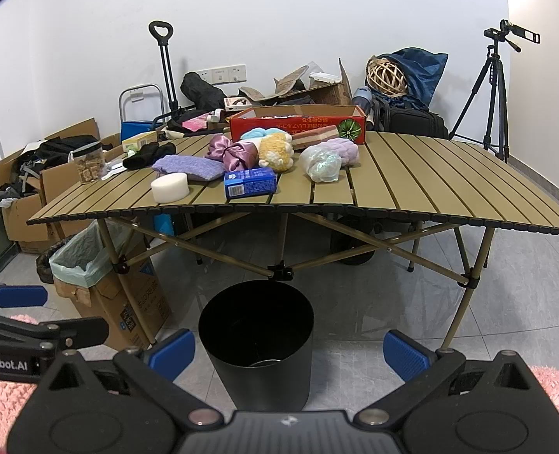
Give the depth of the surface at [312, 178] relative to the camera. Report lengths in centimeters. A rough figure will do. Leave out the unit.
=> 45
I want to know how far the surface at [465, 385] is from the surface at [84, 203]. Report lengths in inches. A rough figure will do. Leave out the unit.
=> 26
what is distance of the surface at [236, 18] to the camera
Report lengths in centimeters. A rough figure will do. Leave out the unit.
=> 117
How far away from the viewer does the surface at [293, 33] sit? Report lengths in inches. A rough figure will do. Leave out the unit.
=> 47
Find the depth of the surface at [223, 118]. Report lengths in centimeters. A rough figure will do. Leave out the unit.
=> 102
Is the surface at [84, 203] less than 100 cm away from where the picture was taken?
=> Yep.
